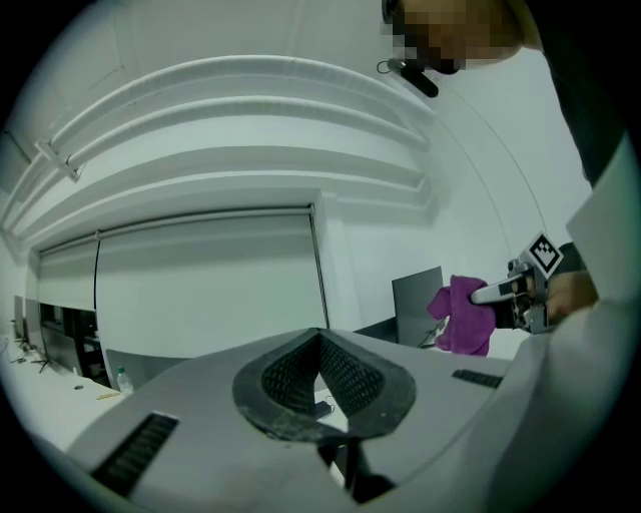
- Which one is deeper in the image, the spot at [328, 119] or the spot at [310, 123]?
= spot at [310, 123]
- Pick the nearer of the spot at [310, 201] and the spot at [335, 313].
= spot at [335, 313]
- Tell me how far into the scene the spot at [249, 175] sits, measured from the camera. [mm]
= 749
